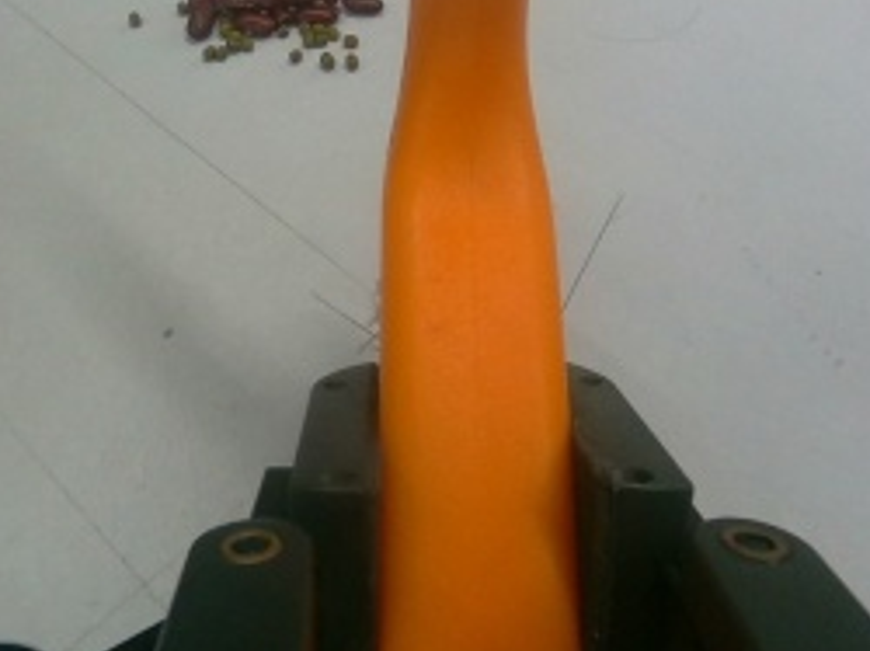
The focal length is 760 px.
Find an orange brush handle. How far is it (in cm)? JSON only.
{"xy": [478, 617], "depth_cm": 7.9}
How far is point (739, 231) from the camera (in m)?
0.222
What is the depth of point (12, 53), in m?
0.258
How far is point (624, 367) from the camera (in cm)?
19.9
